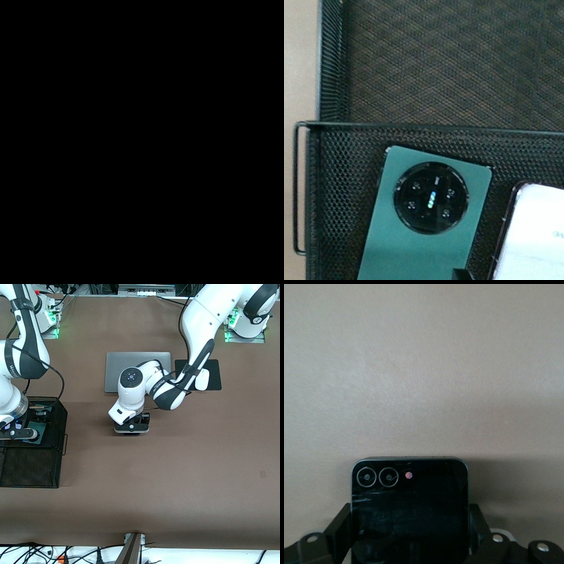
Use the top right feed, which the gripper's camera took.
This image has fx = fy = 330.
remaining stroke from the fingertips to the white-pink phone near (561, 252) (centimeters) = 5
the dark green phone near (412, 267) forward separation from the jaw tips along the gripper's pointing direction (centimeters) = 5
the white-pink phone near (561, 252) sideways distance from gripper (centimeters) = right by 13
L/R of the dark green phone near (412, 267) w.r.t. gripper = right
